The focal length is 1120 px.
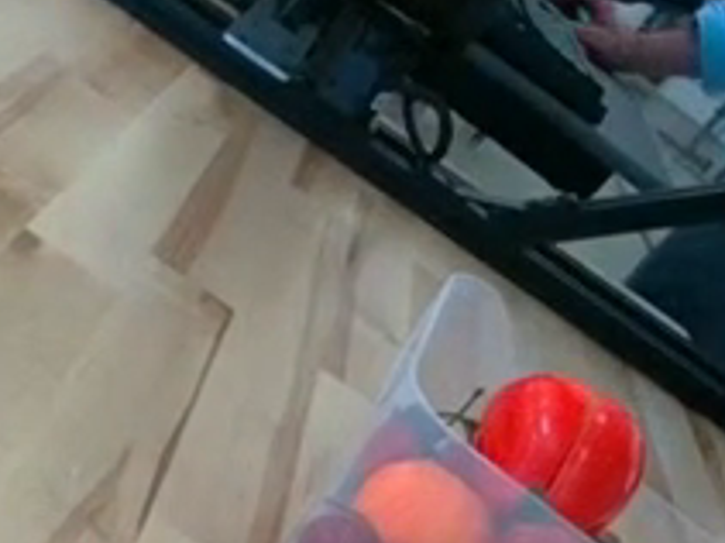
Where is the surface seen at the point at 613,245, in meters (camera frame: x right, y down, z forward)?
(0.177, -0.017, 0.834)

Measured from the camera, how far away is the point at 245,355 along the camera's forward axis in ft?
1.11

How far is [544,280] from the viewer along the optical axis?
691mm

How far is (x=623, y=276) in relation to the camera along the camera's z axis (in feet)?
2.76

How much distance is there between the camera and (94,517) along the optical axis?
25.0 centimetres

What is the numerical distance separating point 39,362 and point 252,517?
68 millimetres

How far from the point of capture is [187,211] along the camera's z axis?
381mm

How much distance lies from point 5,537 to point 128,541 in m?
0.03

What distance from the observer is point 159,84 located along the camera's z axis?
0.45 meters

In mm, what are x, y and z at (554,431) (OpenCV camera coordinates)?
(58, 49, 346)

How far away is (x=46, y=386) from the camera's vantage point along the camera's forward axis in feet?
0.89

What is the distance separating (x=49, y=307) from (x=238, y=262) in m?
0.09

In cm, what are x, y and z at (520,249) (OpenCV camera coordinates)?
(9.2, -1.2, 68.5)

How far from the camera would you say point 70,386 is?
0.910 feet

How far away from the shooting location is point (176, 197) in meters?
0.39
